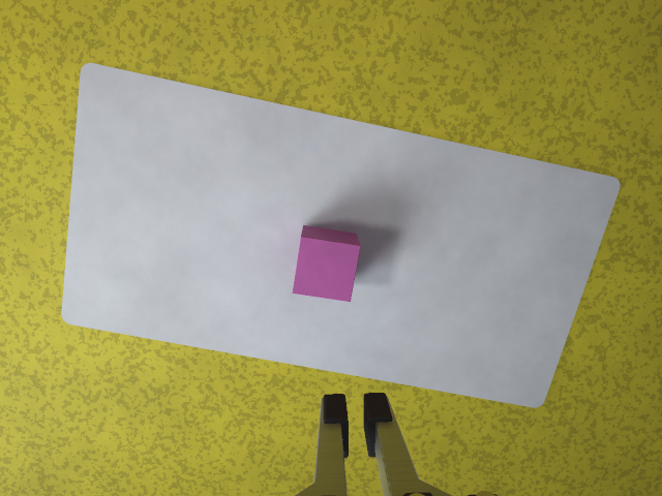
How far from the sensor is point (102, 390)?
428 mm

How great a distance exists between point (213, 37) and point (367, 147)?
0.149m

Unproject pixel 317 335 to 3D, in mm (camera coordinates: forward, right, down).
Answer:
(418, -13, 80)

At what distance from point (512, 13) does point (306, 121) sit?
0.183 m

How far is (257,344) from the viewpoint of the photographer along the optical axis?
41.9 cm

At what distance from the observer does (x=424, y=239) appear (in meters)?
0.399

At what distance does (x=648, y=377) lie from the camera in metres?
0.436

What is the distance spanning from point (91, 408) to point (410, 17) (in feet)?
1.472

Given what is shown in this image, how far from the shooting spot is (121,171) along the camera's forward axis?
38.0 cm

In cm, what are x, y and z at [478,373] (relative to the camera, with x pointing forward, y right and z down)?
(43.1, 13.9, 11.9)

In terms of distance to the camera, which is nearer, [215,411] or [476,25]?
[476,25]

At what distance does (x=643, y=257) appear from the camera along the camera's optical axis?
408mm

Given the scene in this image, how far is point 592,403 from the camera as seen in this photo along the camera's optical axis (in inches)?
17.39

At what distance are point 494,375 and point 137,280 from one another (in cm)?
34.1

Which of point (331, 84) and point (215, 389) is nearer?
point (331, 84)

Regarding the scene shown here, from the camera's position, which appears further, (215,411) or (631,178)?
(215,411)

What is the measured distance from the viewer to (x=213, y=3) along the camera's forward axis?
1.157ft
